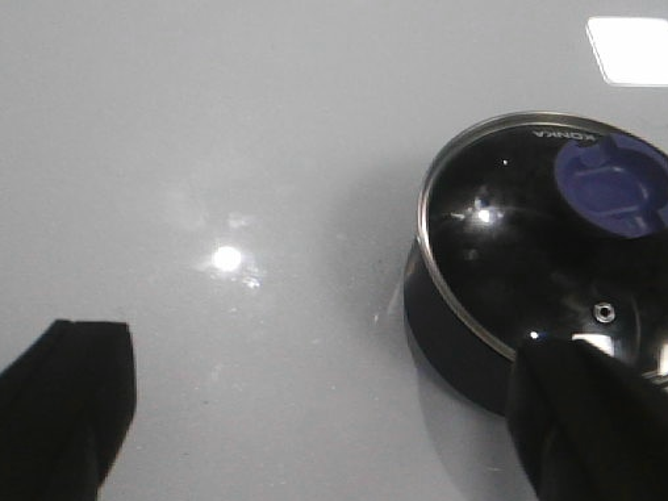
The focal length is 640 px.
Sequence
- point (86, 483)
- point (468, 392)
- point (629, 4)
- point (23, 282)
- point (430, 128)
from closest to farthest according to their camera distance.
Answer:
point (86, 483) < point (468, 392) < point (23, 282) < point (430, 128) < point (629, 4)

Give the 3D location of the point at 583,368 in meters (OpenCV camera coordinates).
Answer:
(0.037, 0.017, 0.097)

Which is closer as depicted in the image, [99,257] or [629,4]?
[99,257]

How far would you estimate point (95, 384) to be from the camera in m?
0.09

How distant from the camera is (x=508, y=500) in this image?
369 mm

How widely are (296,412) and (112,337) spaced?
291 mm

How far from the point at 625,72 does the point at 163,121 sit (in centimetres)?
38.7

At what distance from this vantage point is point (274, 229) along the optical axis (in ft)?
1.47

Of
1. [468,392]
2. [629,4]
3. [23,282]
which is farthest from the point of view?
[629,4]

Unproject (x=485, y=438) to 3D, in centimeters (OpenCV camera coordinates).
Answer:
(8.9, 10.9, 38.4)

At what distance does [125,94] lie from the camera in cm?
49.9

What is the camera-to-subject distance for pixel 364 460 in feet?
1.23

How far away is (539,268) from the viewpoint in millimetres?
331

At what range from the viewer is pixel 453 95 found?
1.716 feet

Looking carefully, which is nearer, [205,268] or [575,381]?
[575,381]

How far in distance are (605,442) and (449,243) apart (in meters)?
0.26

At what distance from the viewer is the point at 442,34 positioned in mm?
559

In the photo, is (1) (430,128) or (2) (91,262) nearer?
(2) (91,262)

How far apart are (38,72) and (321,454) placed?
0.36 meters

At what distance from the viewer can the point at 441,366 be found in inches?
15.10

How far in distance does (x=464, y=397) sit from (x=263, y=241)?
0.542 feet

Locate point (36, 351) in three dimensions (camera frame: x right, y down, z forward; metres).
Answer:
(-0.046, 0.015, 0.099)

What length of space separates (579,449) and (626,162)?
0.27m
